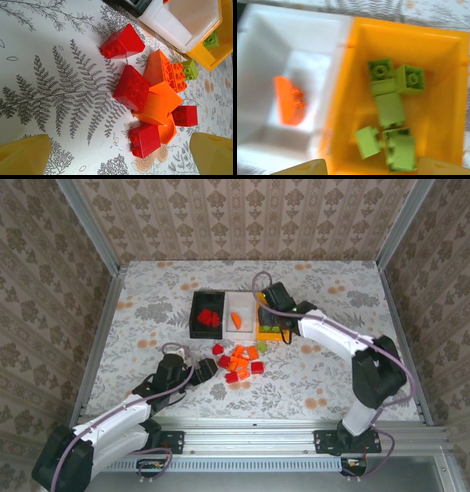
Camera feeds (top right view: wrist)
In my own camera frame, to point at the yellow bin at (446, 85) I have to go up.
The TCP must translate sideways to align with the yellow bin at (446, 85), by 8 cm to the right.
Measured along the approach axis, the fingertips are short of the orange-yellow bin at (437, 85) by 13 cm.
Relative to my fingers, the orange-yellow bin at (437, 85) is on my right.
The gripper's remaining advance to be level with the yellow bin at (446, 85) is 10 cm.
